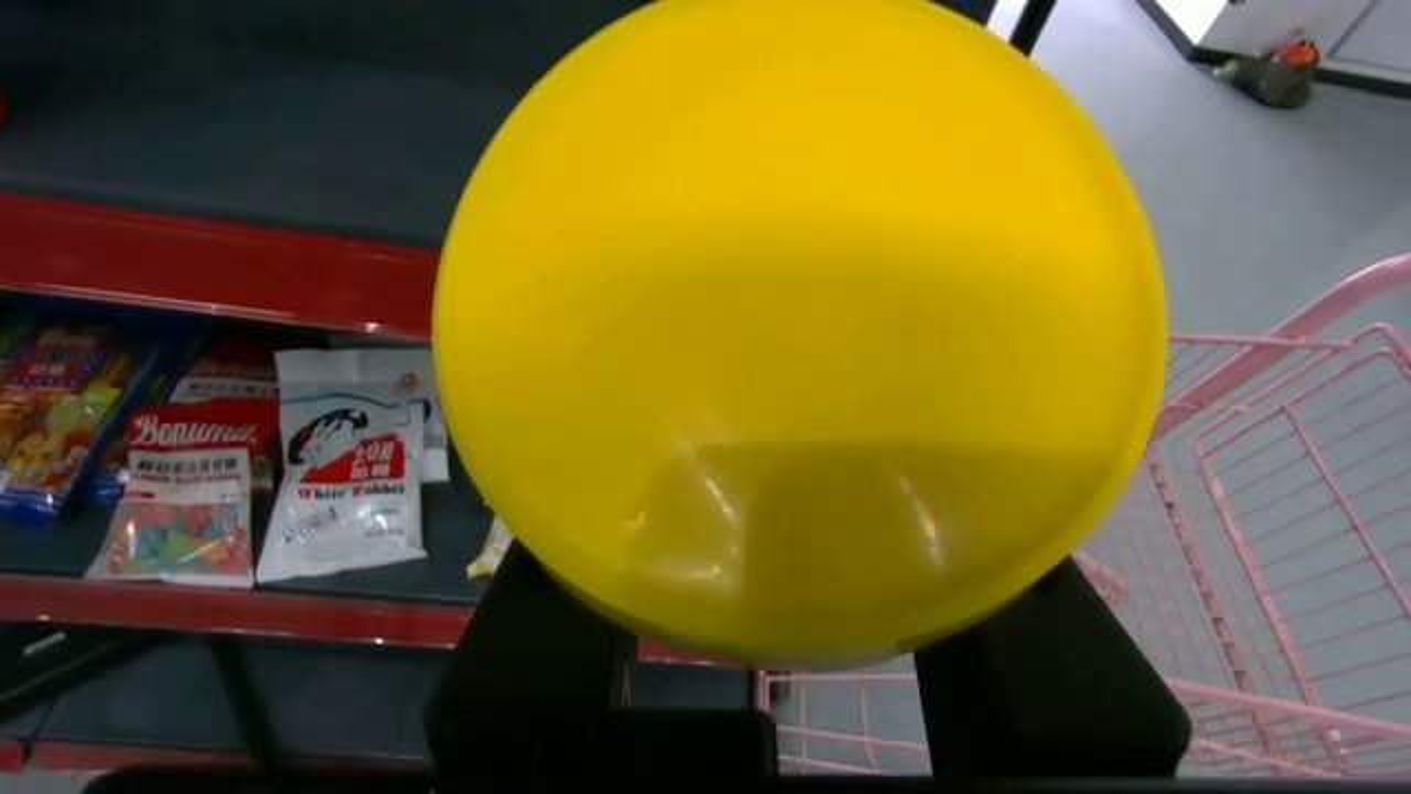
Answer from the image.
What displacement of the white packet @ (345, 521), in camera-frame left/right, up/down and forward/back, would make it coincide with the yellow lid @ (752, 287)?
Options: right by 32.4 cm; up by 11.8 cm; back by 56.8 cm | left by 32.4 cm; down by 11.8 cm; back by 56.8 cm | left by 32.4 cm; up by 11.8 cm; back by 56.8 cm | right by 32.4 cm; down by 11.8 cm; back by 56.8 cm
right by 32.4 cm; up by 11.8 cm; back by 56.8 cm
Does the white packet @ (345, 521) come in wider than 20 cm?
Options: Yes | No
No
